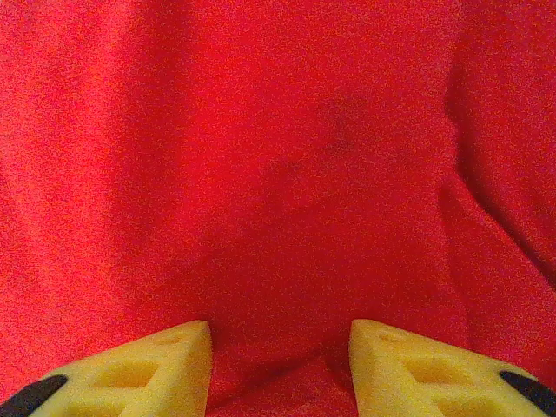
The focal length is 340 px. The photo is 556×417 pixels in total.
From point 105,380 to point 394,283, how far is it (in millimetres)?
74

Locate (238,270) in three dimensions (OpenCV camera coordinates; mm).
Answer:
(-10, 17, 96)

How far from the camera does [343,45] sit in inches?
3.31

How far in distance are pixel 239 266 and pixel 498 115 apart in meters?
0.078

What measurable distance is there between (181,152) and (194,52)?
2.5cm

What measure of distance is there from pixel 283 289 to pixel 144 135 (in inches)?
2.21

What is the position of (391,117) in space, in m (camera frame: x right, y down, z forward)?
(0.030, -0.024, 0.088)

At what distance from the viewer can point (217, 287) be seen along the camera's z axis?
0.098 metres

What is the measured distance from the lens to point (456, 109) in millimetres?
87

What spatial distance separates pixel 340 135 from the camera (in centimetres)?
8.8

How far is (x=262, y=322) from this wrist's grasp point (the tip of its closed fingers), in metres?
0.008

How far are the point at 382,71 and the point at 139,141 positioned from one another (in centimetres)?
6.4

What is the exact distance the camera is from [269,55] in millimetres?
85

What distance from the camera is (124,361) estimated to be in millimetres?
71

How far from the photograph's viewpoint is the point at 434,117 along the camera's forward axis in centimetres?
8.7

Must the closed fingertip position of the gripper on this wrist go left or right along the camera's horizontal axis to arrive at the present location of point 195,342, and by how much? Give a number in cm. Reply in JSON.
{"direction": "left", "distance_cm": 2.0}

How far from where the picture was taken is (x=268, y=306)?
9.8 centimetres

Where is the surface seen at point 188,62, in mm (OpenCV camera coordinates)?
(-21, -37, 85)

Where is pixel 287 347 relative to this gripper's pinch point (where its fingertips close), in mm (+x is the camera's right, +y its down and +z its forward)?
(2, 5, 6)

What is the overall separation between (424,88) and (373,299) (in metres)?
0.058

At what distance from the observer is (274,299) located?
3.85 inches
